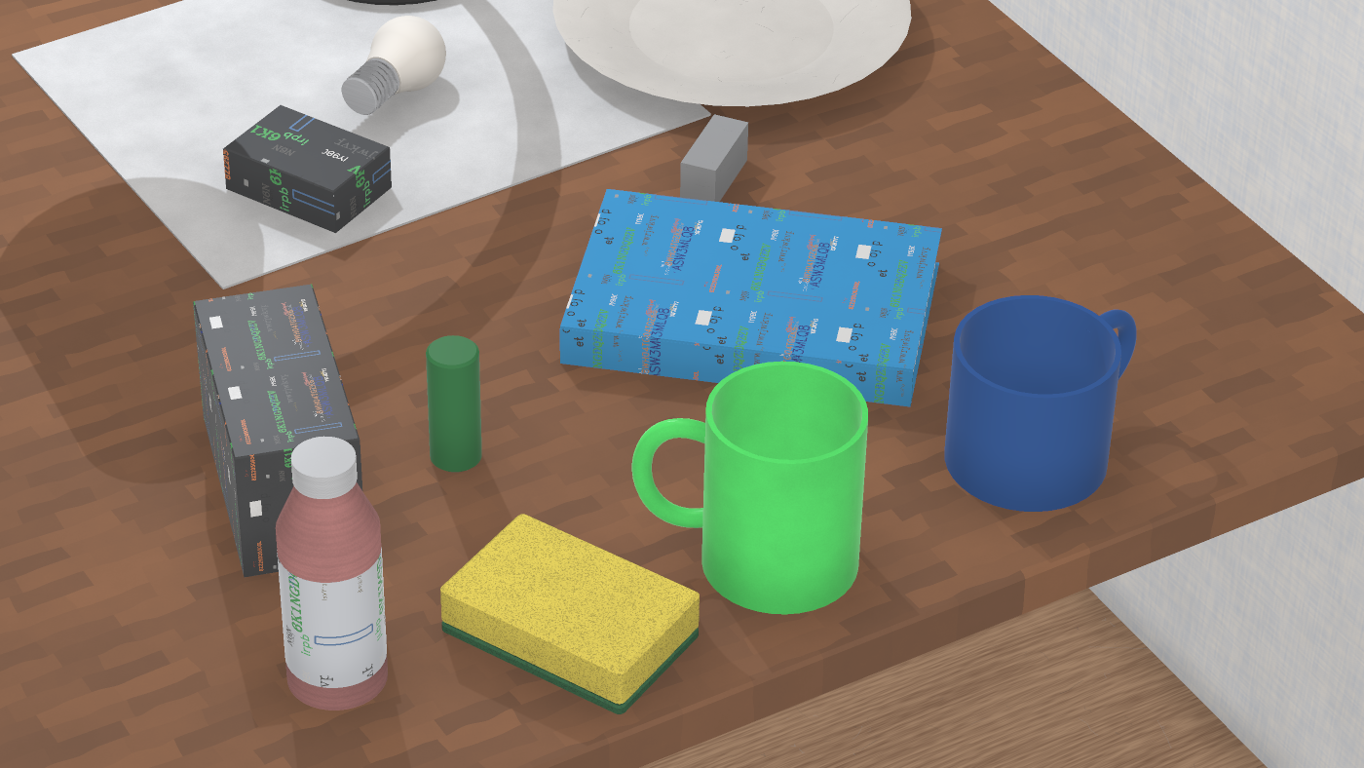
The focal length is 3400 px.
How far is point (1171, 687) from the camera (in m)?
2.551
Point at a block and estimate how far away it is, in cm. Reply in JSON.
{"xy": [714, 159], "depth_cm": 196.9}
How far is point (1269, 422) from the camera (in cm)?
183.2
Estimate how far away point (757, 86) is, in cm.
206.0
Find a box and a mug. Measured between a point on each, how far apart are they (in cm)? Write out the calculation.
Box: pixel (266, 404), depth ≈ 170.4 cm
Mug: pixel (772, 505), depth ≈ 166.2 cm
Gap across the image ≈ 25.7 cm
Depth gap = 170.4 - 166.2 = 4.2 cm
Straight-line distance = √(gap across the image² + depth gap²) = √(25.7² + 4.2²) = 26.0 cm
